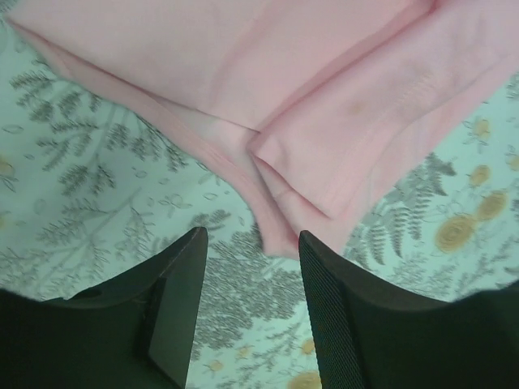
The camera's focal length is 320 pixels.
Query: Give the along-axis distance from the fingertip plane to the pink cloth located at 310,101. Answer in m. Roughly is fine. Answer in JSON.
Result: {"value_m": 0.10}
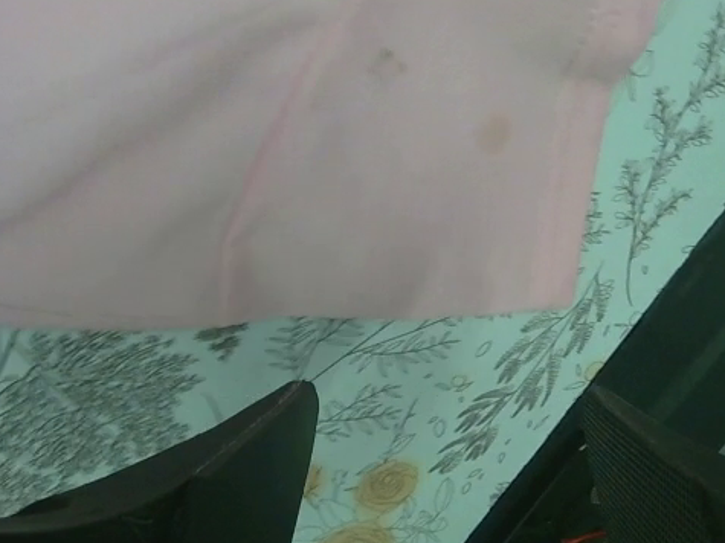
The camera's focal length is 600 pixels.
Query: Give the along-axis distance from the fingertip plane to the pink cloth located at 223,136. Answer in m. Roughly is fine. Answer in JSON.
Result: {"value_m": 0.06}
